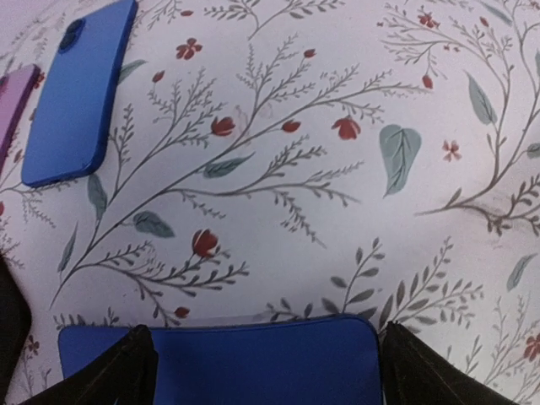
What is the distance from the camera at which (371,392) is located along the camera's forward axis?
8.8cm

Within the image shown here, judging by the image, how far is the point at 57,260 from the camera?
0.12 meters

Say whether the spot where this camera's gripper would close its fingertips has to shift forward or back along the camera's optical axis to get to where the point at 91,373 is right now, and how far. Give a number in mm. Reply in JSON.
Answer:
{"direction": "back", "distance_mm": 36}

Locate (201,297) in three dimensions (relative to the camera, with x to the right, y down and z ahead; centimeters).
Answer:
(-2.7, 4.0, 11.0)

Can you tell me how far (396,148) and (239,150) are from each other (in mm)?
68

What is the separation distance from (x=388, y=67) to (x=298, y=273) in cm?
10.7

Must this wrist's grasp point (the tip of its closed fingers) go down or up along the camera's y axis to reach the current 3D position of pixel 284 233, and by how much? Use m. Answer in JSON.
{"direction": "up", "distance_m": 0.038}

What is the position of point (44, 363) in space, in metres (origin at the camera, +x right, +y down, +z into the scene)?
(-0.127, 0.094, 0.111)

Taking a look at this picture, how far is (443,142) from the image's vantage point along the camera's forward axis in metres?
0.11

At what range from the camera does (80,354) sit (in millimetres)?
106

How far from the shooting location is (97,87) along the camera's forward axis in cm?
14.1

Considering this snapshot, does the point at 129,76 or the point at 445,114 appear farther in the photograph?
the point at 129,76

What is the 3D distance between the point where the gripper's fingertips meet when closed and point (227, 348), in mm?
18

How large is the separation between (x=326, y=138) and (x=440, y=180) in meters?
0.05

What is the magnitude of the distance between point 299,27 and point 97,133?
12.2cm

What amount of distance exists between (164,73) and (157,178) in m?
0.06

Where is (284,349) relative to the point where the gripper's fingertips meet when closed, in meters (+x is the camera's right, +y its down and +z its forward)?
(0.006, 0.004, 0.003)

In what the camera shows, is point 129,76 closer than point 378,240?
No

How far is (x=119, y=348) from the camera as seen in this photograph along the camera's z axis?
2.86 inches

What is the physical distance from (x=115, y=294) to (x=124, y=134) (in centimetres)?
8.1

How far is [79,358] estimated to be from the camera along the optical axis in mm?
106

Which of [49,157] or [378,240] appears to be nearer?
[378,240]

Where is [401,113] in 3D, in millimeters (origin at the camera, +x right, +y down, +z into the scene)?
(60, -38, 117)

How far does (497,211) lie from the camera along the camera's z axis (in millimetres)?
100

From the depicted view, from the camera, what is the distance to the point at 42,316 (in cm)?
11.8
